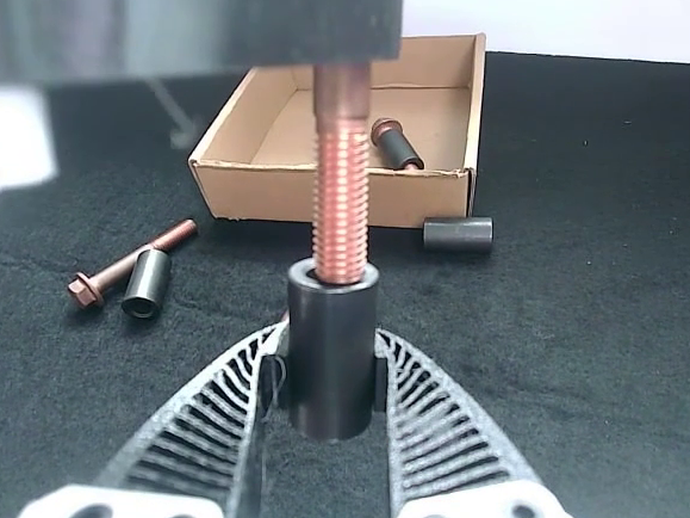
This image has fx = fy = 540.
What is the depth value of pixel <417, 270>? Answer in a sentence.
It's roughly 27.5 cm from the lens.
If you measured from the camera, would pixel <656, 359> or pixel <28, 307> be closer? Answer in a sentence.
That's pixel <656, 359>.
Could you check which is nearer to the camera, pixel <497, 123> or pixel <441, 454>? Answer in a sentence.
Pixel <441, 454> is closest.
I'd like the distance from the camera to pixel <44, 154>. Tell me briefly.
41.1 cm.
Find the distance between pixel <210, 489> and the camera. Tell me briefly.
About 8.3 cm.
